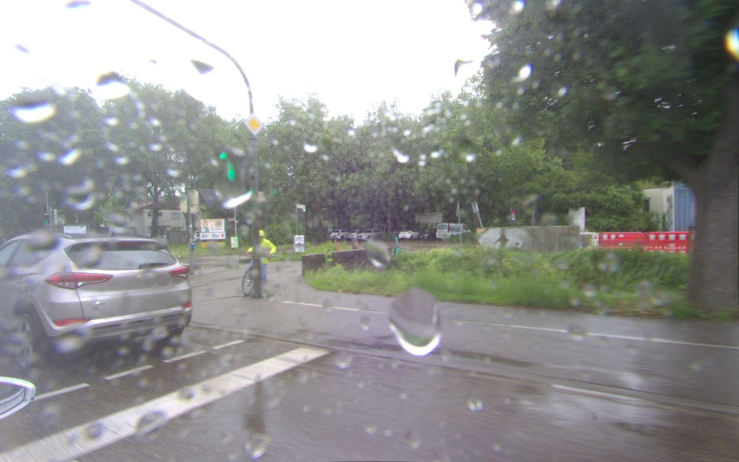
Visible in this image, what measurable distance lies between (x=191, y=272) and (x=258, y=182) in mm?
4175

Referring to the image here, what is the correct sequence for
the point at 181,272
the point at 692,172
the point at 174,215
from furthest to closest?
the point at 174,215 → the point at 692,172 → the point at 181,272

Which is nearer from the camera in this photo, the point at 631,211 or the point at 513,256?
the point at 513,256

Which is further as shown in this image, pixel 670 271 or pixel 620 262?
pixel 620 262

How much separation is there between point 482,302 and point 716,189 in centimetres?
416

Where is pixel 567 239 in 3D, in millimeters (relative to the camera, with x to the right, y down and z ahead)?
(7680, 63, 14706)

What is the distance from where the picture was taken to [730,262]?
5.90 metres

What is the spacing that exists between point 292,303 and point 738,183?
814 cm

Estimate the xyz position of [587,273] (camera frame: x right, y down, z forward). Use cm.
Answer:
(705, 111, 1224)

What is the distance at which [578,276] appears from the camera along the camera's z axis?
1236 cm

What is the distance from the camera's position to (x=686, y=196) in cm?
2417

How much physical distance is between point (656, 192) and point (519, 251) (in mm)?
21969

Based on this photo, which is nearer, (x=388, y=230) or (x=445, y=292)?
(x=445, y=292)

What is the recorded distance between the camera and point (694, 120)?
5.68m

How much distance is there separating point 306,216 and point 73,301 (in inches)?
2361

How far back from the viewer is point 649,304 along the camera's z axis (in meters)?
6.72

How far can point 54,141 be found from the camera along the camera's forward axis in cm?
3172

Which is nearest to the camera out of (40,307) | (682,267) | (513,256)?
(40,307)

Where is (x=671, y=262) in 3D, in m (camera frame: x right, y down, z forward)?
(9.25, 0.72, 11.61)

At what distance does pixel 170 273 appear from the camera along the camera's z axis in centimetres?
498

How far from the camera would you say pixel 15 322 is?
4.72m

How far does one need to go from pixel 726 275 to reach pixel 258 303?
8.59 meters

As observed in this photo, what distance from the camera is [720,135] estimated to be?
5.66 metres
